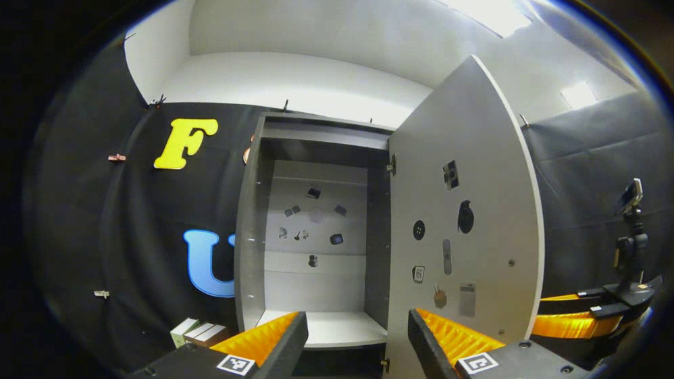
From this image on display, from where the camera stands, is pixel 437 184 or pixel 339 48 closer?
pixel 437 184

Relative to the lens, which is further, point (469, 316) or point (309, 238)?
point (309, 238)

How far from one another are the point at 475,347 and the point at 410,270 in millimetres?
341

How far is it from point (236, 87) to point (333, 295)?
1490mm

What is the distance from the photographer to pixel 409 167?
0.456m

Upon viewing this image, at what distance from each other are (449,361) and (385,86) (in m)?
2.061

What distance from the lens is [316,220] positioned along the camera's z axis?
761mm

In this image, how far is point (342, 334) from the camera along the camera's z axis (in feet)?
1.480

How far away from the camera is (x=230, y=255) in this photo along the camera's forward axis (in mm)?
795

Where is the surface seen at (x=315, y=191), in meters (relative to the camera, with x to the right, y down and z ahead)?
(-0.079, 0.008, 0.795)

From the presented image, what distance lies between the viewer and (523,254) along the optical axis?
153mm

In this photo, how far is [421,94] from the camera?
1843 mm

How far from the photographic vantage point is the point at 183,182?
81.5 centimetres

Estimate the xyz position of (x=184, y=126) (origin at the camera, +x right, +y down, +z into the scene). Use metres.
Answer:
(-0.798, -0.397, 0.886)

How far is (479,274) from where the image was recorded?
209 millimetres

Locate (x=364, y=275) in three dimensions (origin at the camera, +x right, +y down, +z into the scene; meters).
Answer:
(0.095, 0.350, 0.711)

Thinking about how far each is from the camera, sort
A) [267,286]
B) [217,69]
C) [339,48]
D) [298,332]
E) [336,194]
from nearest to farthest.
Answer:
[298,332], [267,286], [336,194], [217,69], [339,48]

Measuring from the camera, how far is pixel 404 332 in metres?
0.332

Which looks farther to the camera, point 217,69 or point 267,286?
point 217,69

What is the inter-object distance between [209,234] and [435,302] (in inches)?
34.53

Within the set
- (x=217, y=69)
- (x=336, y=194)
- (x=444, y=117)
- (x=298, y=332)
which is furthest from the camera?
(x=217, y=69)

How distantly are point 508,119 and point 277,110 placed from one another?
1171 mm

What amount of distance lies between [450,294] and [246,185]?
0.467m
